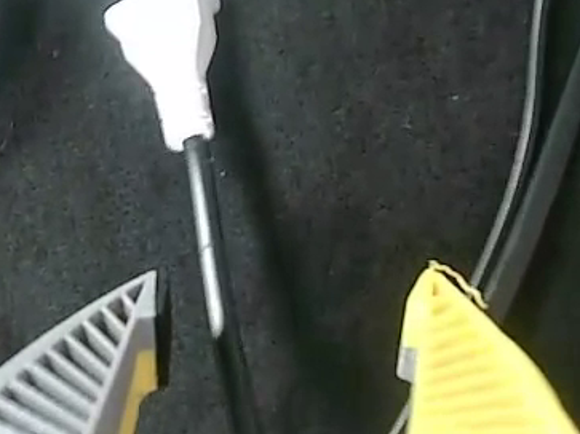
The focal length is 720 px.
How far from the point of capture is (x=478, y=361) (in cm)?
10.8

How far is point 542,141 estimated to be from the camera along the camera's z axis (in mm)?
145

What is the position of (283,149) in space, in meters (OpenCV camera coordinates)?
(-0.001, -0.015, 0.158)

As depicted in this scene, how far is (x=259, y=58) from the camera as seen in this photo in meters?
0.162

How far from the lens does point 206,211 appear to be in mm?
146

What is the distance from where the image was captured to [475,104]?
0.149m

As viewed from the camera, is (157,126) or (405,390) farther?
(157,126)

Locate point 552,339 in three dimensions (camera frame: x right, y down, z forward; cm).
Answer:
(4.7, 2.2, 14.0)

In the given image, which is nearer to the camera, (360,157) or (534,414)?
(534,414)

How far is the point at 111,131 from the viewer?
0.557 feet

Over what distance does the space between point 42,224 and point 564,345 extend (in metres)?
0.115

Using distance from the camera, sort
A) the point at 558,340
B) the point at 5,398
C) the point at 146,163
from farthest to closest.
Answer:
the point at 146,163, the point at 558,340, the point at 5,398

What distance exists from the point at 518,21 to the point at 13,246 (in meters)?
0.124

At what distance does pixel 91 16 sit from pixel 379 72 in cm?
7.4

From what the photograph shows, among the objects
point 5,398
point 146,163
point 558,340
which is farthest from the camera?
point 146,163

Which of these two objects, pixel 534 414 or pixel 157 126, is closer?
pixel 534 414

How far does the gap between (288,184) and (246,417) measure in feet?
0.166

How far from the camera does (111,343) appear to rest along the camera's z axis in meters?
0.107

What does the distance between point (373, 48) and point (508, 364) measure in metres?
0.076

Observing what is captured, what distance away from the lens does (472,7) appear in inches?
5.95

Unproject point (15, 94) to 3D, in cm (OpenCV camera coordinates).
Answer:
(-7.0, -3.1, 17.8)

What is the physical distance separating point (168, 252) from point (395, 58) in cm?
6.5

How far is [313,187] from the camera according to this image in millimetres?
155
